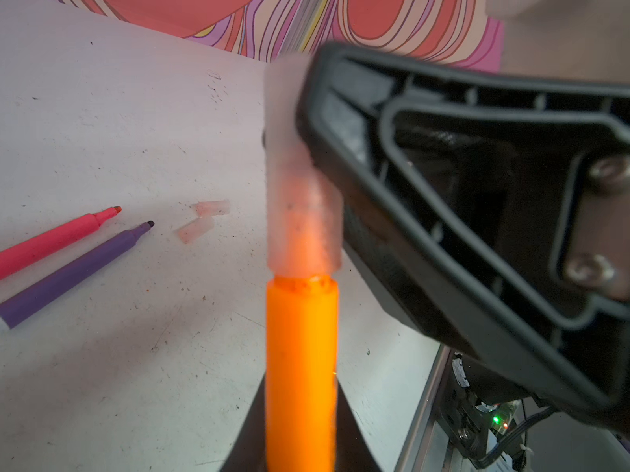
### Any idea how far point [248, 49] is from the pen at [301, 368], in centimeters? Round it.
81

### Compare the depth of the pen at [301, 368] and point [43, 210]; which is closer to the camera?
pen at [301, 368]

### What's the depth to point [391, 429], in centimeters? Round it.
28

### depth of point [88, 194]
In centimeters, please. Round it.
23

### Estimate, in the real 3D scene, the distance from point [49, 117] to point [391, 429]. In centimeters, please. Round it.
46

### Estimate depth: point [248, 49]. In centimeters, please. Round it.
67

